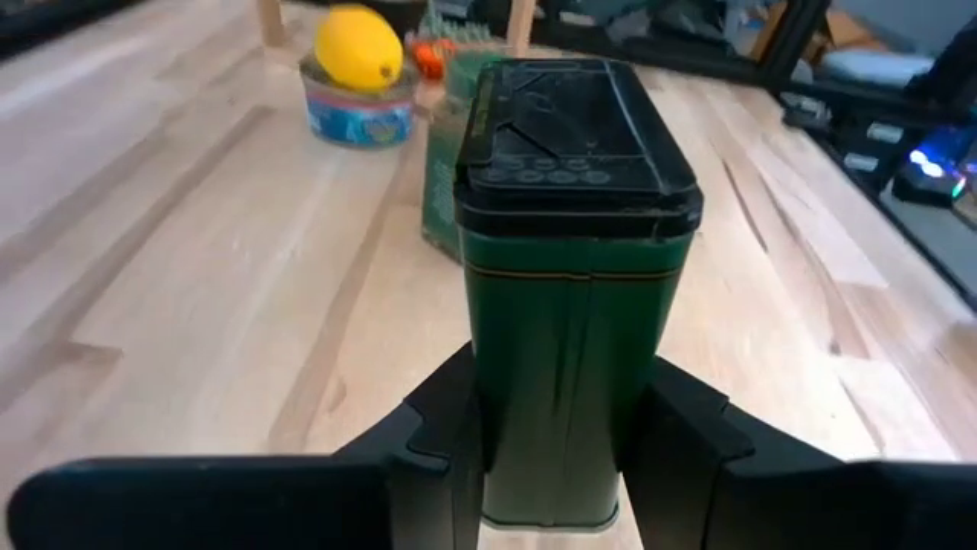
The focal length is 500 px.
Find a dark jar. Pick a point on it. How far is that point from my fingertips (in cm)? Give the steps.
Where the fingertips would meet: at (538, 367), depth ≈ 11.0 cm
Dark jar: at (568, 262), depth ≈ 6.4 cm
Forward = object depth − fingertip depth = 6.4 − 11.0 = -4.6 cm
Right of the fingertips ≈ 0.0 cm
Down from the fingertips ≈ -2.1 cm
Distance = √(forward² + right² + down²) = √((-4.6)² + 0.0² + (-2.1)²) = 5.1 cm
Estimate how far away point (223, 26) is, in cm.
48.9
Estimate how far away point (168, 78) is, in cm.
39.4
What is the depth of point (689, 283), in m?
0.307
